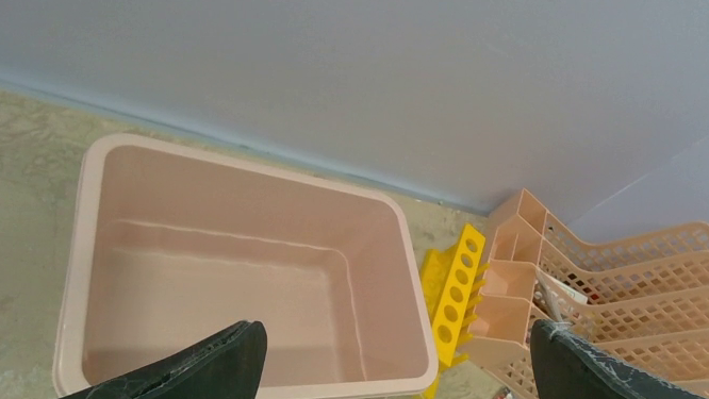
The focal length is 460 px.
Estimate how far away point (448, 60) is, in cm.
56.6
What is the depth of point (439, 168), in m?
0.758
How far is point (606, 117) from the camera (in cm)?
72.9
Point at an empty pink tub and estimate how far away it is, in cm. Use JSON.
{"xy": [89, 260], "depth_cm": 29.3}
